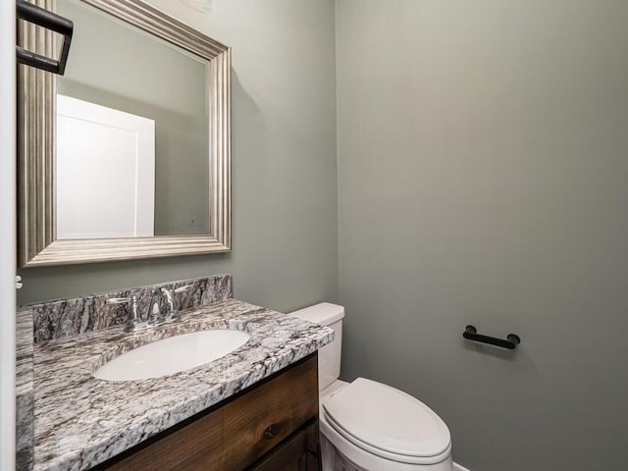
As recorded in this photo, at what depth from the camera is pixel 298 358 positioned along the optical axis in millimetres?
723

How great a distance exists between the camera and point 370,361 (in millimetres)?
1617

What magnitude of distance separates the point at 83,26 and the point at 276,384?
1.18 meters

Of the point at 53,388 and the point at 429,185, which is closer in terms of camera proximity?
the point at 53,388

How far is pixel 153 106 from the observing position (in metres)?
1.01

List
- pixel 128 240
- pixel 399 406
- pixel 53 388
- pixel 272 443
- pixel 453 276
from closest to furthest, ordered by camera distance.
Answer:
pixel 53 388 → pixel 272 443 → pixel 128 240 → pixel 399 406 → pixel 453 276

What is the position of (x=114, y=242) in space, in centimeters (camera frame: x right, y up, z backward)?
(-63, -2, -89)

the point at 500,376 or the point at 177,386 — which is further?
the point at 500,376

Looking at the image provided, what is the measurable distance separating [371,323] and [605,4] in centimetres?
161

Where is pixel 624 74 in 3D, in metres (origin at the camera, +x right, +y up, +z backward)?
(1.06, 0.55, -0.97)

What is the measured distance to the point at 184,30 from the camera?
3.40 ft

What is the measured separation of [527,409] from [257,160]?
5.11 feet

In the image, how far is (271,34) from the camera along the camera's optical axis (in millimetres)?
1358

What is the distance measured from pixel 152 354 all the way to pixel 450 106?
1528 millimetres

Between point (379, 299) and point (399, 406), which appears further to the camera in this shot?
point (379, 299)

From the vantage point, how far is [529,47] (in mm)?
1124

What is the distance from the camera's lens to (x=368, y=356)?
1.63 meters

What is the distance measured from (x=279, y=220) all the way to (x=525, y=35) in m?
1.28

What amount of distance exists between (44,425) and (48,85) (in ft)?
2.79

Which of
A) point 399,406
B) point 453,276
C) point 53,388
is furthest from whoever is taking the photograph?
point 453,276

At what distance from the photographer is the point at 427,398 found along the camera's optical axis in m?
1.42

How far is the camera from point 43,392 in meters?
0.52

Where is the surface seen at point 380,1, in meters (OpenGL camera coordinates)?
(0.36, 1.26, -1.52)
